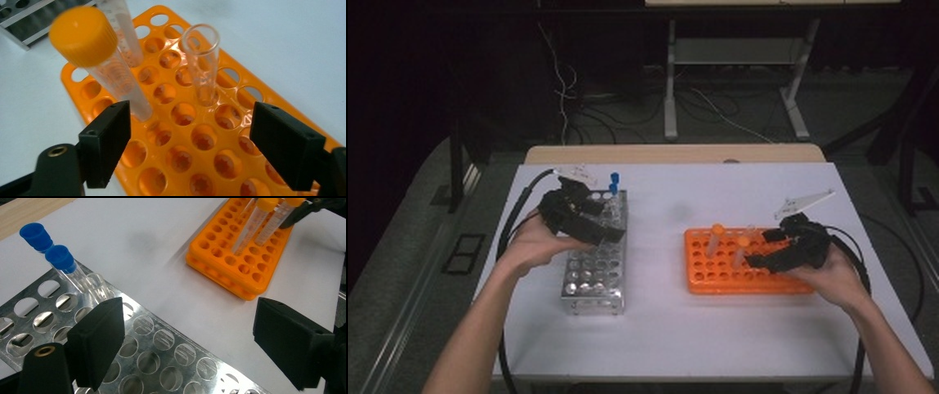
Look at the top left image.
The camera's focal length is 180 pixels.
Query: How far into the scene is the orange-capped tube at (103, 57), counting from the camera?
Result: 6.0 centimetres
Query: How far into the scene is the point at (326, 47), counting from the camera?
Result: 19.5 centimetres
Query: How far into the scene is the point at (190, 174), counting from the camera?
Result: 11.3 centimetres
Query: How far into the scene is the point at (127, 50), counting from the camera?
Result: 13.4 centimetres
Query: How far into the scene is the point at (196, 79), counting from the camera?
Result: 9.3 centimetres
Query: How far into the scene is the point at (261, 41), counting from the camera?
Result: 20.8 centimetres
